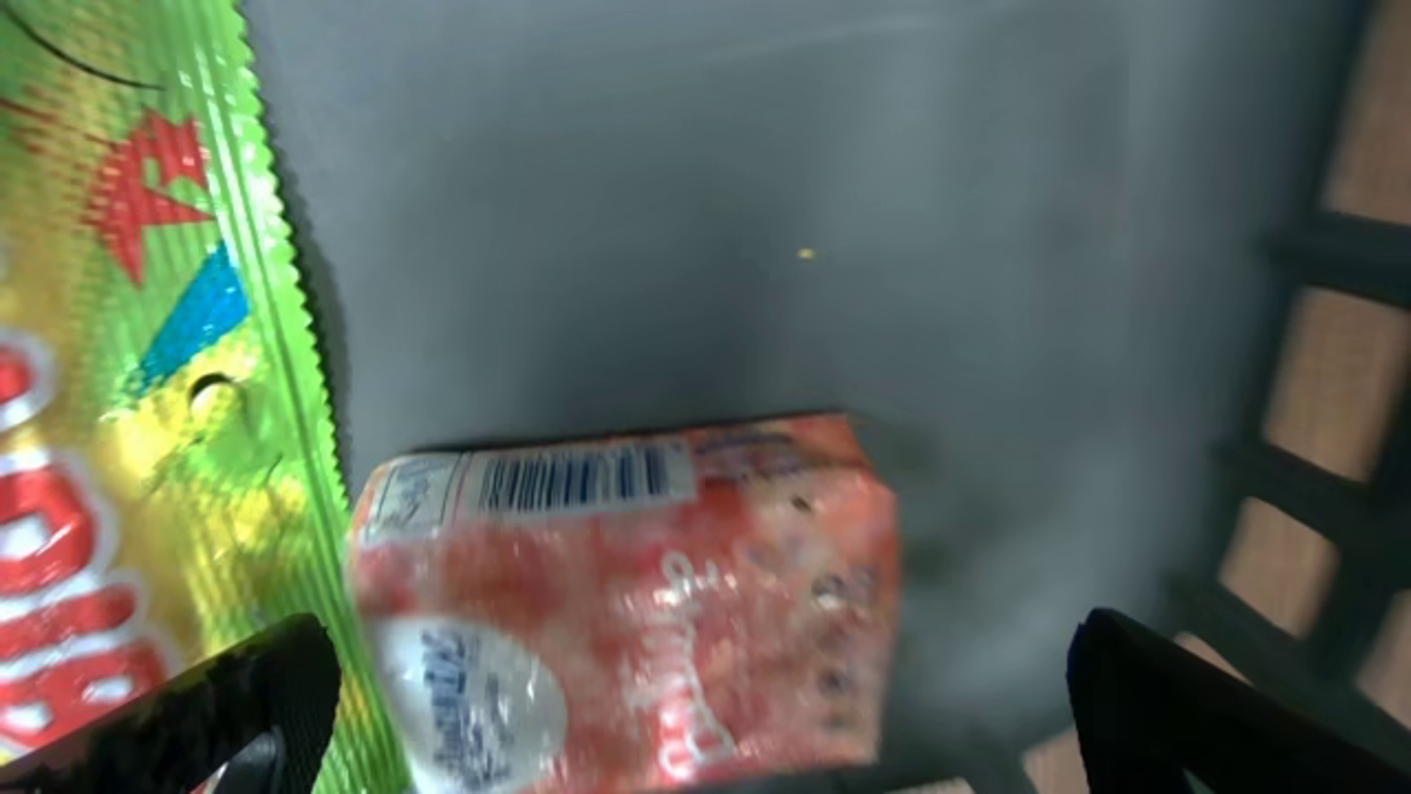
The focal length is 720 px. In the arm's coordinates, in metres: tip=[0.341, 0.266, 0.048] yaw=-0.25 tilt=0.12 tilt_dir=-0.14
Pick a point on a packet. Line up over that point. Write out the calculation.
Packet: at (625, 592)
Spot straight below the gripper: (695, 621)
Offset right in the picture ≈ -0.009 m
Offset up in the picture ≈ 0.006 m
Picture right, in the arm's axes = (cos(yaw), sin(yaw)) = (cos(-0.25), sin(-0.25)) = (0.969, -0.247)
Picture up, in the arm's axes = (-sin(yaw), cos(yaw)) = (0.247, 0.969)
Move = offset right · picture right + offset up · picture up = -0.009 · (0.969, -0.247) + 0.006 · (0.247, 0.969) = (-0.007, 0.008) m
Target = tip + move = (0.341, 0.266) + (-0.007, 0.008) = (0.334, 0.274) m
Length of the move = √((-0.007)² + 0.008²) = 0.011 m
Lined up already (within 0.02 m)? 0.011 < 0.02, so yes
